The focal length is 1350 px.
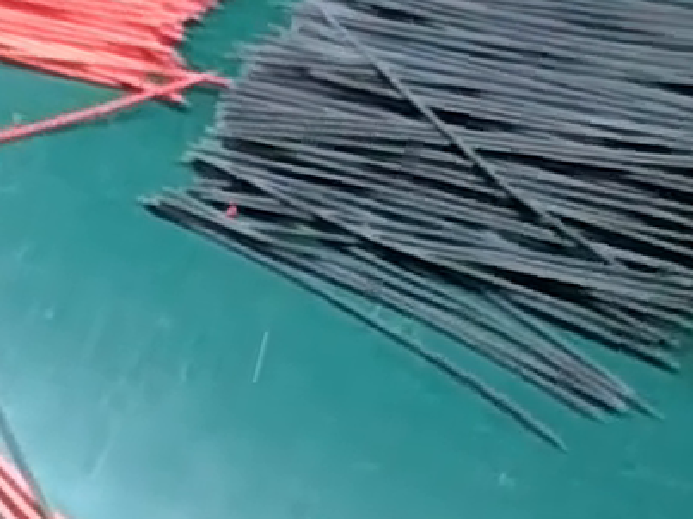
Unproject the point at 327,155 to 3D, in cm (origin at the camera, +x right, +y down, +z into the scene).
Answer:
(-0.4, -2.4, 31.2)

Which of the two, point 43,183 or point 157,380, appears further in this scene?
point 43,183

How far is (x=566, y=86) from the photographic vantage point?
0.311 m

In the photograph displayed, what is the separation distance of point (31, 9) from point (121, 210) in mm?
79

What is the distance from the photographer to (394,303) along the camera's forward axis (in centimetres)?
28.9

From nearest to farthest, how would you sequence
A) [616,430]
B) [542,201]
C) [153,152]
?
[616,430]
[542,201]
[153,152]

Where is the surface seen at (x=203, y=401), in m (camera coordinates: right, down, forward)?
(-0.029, 0.029, 0.276)

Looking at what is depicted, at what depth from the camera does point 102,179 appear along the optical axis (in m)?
0.321

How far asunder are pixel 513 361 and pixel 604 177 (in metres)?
0.049

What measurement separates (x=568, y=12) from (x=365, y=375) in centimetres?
11.4

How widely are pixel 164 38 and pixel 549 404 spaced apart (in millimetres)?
146

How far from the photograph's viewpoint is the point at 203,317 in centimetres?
29.0

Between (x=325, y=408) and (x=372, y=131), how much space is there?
71 mm

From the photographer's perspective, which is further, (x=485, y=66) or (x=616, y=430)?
(x=485, y=66)

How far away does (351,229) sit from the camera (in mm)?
302

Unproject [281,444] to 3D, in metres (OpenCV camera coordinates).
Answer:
(-0.013, 0.037, 0.268)

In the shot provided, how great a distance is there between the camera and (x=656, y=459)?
25.7cm

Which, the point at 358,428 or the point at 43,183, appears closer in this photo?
the point at 358,428

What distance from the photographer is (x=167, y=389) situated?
0.278 m

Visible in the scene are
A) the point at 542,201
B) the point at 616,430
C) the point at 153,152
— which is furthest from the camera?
the point at 153,152

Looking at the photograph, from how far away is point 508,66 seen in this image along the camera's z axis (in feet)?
1.045

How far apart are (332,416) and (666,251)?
0.079 meters

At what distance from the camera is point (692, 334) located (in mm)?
276
